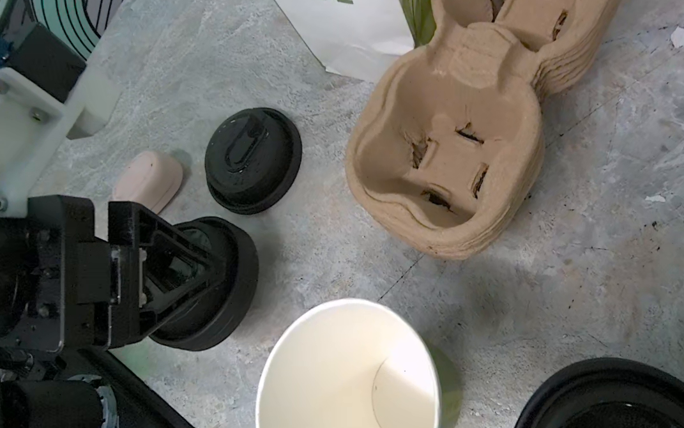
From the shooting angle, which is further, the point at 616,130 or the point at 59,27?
the point at 59,27

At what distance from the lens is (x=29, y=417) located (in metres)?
0.32

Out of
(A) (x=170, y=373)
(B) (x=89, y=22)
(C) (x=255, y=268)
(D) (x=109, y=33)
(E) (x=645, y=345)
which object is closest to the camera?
(E) (x=645, y=345)

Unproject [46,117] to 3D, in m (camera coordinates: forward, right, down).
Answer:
(0.265, -0.147, -0.045)

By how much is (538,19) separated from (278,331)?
27.9 centimetres

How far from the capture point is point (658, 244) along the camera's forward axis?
0.766ft

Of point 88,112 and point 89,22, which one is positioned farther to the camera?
point 89,22

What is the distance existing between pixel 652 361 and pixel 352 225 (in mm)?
221

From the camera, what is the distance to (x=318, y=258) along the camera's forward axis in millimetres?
344

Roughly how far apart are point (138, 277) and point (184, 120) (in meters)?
0.25

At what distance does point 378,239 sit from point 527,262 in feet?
0.36

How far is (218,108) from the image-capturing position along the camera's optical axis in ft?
1.46

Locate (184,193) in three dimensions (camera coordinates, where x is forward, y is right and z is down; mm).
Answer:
(430, -136, -14)

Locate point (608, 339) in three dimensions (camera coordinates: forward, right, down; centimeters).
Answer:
(23.1, 16.2, 7.1)

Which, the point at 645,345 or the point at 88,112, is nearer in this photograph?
the point at 645,345

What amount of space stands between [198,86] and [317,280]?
235 mm

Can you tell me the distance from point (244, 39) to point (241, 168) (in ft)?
0.50

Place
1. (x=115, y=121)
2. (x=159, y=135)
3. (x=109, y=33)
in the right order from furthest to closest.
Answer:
(x=109, y=33), (x=115, y=121), (x=159, y=135)

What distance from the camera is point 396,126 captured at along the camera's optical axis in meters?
0.27

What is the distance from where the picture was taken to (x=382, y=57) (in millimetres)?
316

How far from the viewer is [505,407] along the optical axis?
24.7cm

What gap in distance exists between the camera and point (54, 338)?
219 millimetres

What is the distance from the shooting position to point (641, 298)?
22.9 cm
